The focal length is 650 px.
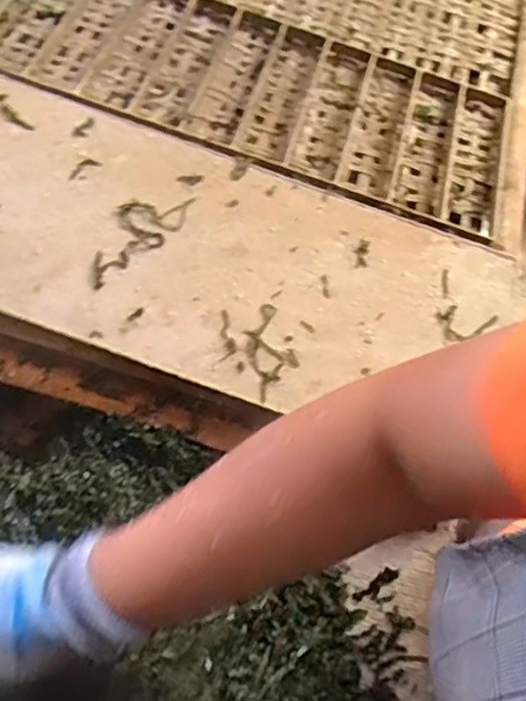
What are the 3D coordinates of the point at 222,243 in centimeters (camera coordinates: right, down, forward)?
(-3.9, -10.5, 62.8)

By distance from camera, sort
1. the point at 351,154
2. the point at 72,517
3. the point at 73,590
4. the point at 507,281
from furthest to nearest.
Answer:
the point at 351,154, the point at 507,281, the point at 72,517, the point at 73,590

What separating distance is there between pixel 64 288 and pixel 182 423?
164 mm

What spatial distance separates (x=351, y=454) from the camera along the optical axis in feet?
1.038

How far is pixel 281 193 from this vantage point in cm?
65.3

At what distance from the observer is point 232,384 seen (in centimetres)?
58.7

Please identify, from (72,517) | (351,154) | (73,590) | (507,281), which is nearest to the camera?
(73,590)

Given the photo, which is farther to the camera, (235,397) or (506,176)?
(506,176)

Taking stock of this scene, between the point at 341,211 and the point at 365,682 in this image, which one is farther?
the point at 341,211

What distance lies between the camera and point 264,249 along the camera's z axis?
0.630m

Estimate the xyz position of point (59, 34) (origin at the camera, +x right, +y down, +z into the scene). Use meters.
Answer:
(-0.237, -0.367, 0.714)

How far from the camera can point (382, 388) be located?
0.312m

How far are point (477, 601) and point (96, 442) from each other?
1.353 ft

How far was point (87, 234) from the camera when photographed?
0.609 m

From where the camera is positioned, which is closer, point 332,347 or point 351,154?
point 332,347

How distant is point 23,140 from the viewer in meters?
0.629

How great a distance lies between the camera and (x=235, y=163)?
25.55 inches

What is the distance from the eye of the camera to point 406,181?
2.390 feet

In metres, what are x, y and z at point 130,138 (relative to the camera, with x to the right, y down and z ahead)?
(-0.136, -0.218, 0.645)

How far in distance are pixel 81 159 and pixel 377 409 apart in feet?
1.494

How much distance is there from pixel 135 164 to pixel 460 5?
0.520m

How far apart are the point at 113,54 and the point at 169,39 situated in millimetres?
74

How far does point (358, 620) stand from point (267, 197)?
0.400m
